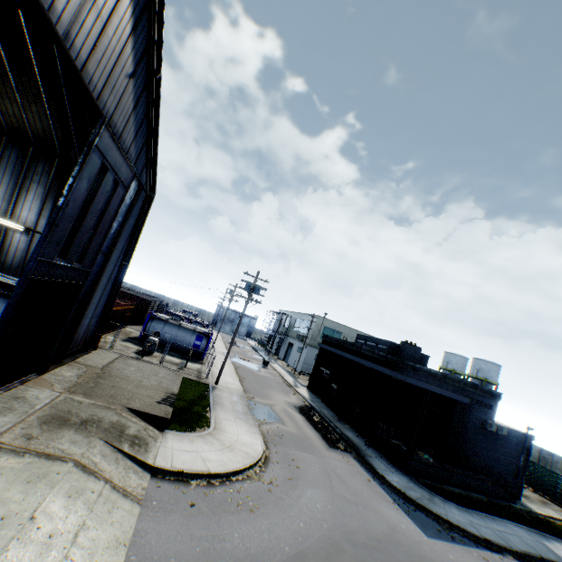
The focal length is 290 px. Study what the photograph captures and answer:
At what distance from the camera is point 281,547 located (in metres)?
8.96

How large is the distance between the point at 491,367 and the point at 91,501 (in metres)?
57.7

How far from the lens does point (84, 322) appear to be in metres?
16.4

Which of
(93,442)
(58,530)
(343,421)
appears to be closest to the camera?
(58,530)

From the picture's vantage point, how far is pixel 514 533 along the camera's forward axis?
15.9m

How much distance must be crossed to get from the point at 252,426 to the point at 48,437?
35.3 feet

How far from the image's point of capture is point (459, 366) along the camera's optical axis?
54237 millimetres

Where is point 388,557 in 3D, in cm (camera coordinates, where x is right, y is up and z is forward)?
(383, -988, 1034)

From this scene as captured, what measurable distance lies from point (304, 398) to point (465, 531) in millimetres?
17623

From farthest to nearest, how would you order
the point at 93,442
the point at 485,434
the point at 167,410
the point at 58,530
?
the point at 485,434 → the point at 167,410 → the point at 93,442 → the point at 58,530

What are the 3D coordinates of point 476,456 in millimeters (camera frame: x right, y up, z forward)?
(14521, -13081, 21691)

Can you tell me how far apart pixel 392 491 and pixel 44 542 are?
634 inches

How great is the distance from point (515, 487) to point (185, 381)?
26.5 m

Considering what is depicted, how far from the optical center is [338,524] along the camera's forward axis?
11.2 metres

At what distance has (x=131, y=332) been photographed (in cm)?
3167

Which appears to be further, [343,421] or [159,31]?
[343,421]

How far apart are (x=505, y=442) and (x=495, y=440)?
99 centimetres

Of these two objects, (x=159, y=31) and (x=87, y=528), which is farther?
(x=159, y=31)

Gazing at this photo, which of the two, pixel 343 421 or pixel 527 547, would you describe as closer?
pixel 527 547

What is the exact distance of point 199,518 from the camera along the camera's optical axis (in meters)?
8.92

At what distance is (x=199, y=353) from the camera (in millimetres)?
30708

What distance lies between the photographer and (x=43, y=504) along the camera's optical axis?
662 centimetres

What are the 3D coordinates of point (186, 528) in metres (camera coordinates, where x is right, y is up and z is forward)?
(-2.74, -7.19, 8.36)
